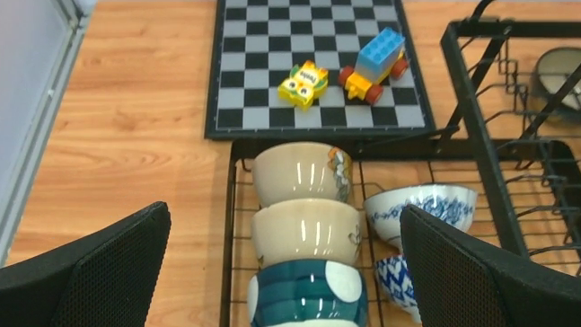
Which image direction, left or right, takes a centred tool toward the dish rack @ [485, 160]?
right
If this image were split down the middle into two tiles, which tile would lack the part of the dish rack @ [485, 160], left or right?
left
